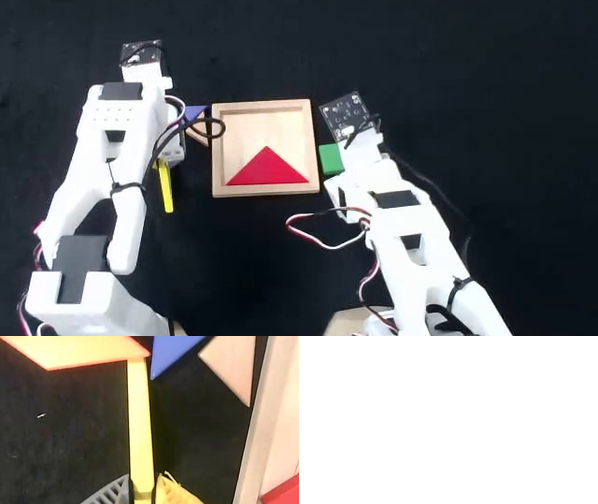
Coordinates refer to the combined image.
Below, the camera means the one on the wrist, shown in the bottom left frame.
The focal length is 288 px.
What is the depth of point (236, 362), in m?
0.13
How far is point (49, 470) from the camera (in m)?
0.15
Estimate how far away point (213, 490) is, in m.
0.16
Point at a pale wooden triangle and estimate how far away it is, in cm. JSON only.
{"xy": [235, 352], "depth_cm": 12.8}
